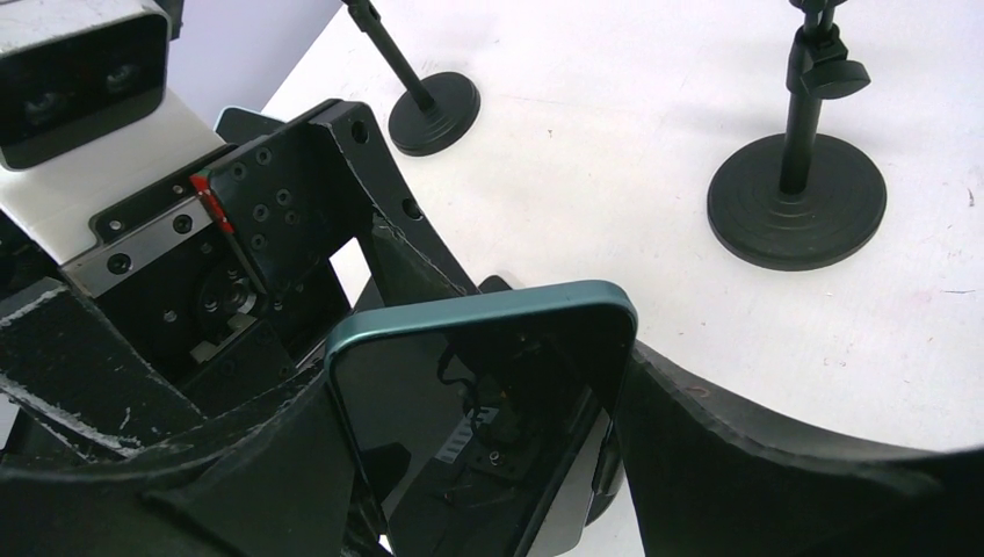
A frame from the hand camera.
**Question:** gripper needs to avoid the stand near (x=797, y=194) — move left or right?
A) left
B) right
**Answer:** A)

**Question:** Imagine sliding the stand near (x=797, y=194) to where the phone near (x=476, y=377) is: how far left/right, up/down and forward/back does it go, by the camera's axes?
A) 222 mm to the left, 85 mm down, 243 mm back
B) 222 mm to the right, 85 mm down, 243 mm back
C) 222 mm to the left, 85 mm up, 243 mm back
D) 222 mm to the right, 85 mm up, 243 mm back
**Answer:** A)

